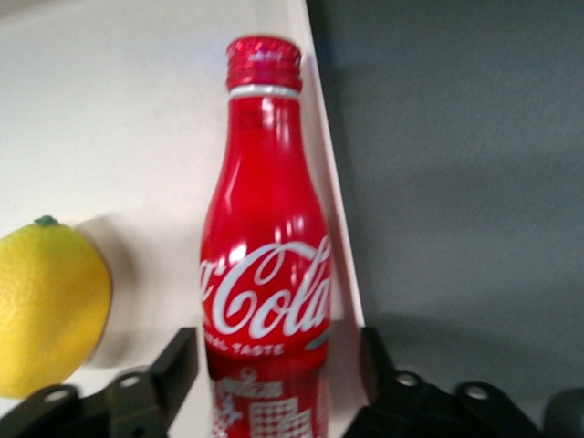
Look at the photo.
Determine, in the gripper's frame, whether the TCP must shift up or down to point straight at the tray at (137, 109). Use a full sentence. For pointing at the tray at (137, 109), the required vertical shift in the gripper's own frame is up.
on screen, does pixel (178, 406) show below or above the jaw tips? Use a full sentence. In the image, pixel (178, 406) is below the jaw tips.
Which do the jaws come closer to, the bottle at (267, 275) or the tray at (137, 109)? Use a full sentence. Comparing distances from the fingertips to the bottle at (267, 275) and to the tray at (137, 109), the shorter one belongs to the bottle.
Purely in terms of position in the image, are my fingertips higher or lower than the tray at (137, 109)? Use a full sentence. In the image, the fingertips appear lower than the tray at (137, 109).
